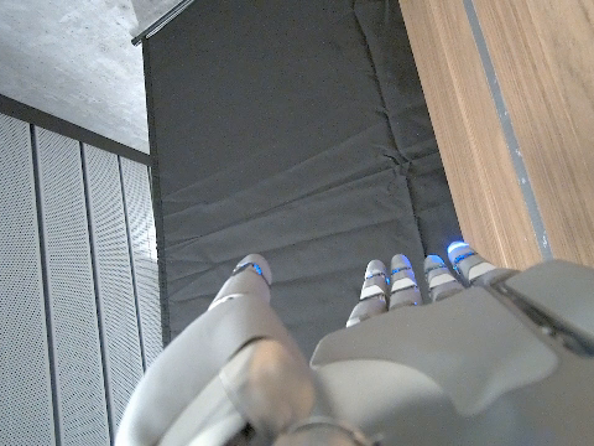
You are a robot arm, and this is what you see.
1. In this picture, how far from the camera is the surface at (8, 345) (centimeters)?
113.7 cm
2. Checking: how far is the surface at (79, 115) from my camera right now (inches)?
60.1 in
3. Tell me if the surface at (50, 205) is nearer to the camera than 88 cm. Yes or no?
no
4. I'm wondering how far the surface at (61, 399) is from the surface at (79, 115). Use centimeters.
119.7 cm
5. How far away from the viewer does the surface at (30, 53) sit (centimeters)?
119.4 cm
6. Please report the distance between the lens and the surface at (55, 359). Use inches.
49.0 in
